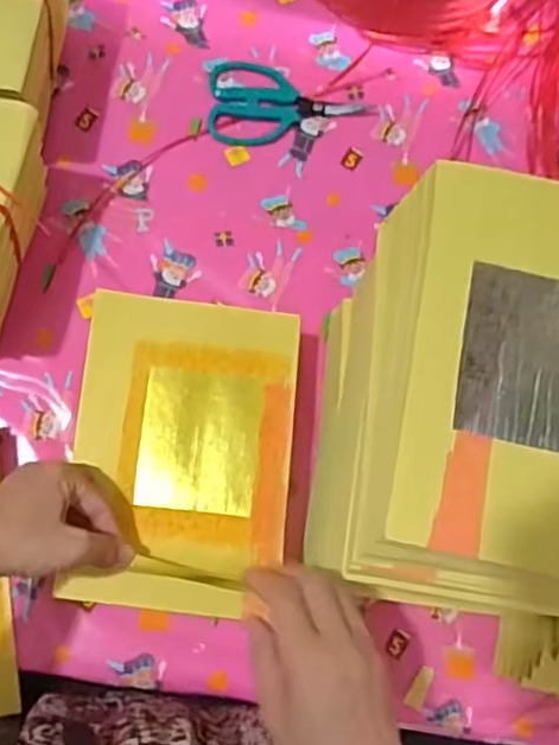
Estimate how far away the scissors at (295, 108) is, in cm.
69.3
